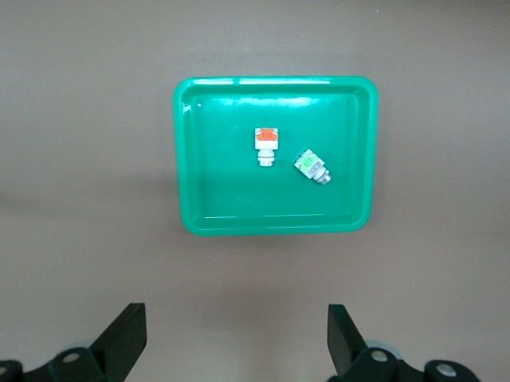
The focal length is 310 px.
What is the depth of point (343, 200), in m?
0.568
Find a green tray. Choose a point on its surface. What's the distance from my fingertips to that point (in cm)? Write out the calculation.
Where the fingertips would meet: at (238, 311), depth ≈ 16.4 cm
Green tray: at (321, 114), depth ≈ 53.1 cm
Forward = object depth − fingertip depth = 53.1 − 16.4 = 36.7 cm
Right of the fingertips ≈ 12.1 cm
Down from the fingertips ≈ -19.9 cm
Total distance = √(forward² + right² + down²) = √(36.7² + 12.1² + (-19.9)²) = 43.5 cm
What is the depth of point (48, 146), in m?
0.521
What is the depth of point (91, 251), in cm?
56.6
